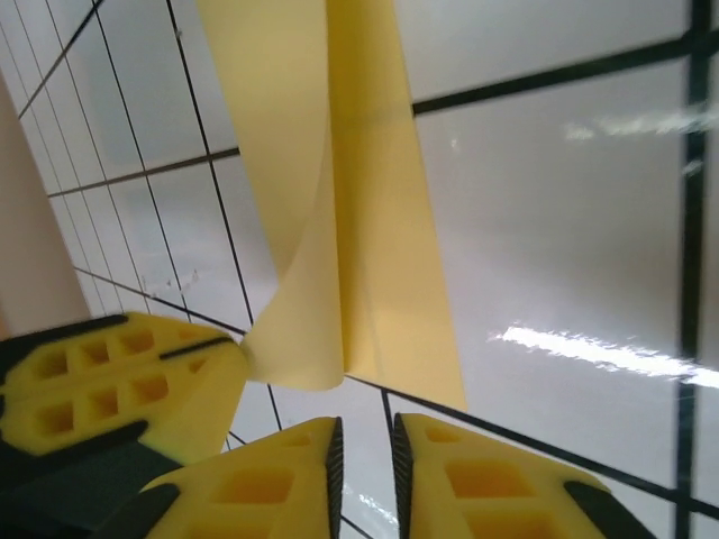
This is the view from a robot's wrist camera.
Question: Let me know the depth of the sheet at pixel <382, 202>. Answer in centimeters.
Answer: About 14.6 cm from the camera.

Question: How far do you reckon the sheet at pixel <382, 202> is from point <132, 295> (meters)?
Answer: Approximately 0.368 m.

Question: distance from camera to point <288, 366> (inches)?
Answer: 6.6 in or so.

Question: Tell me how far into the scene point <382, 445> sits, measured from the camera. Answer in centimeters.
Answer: About 19.2 cm from the camera.

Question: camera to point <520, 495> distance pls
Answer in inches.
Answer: Its depth is about 2.4 in.

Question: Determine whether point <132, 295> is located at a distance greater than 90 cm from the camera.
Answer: No.

